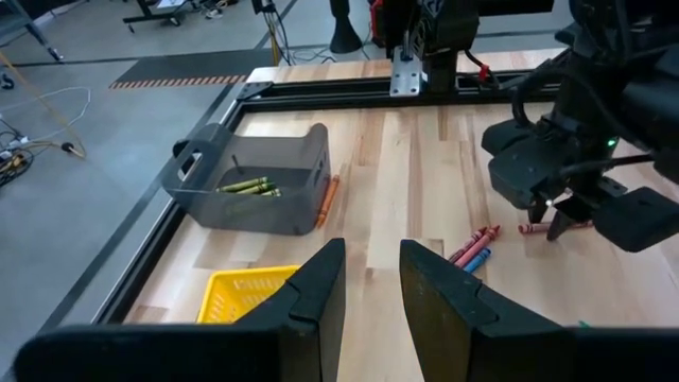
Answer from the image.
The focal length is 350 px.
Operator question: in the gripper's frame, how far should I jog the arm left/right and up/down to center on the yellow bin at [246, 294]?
left by 11.3 centimeters, then down by 16.9 centimeters
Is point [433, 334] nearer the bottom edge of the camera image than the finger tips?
yes
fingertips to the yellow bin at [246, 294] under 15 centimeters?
no
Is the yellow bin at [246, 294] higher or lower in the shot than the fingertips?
lower
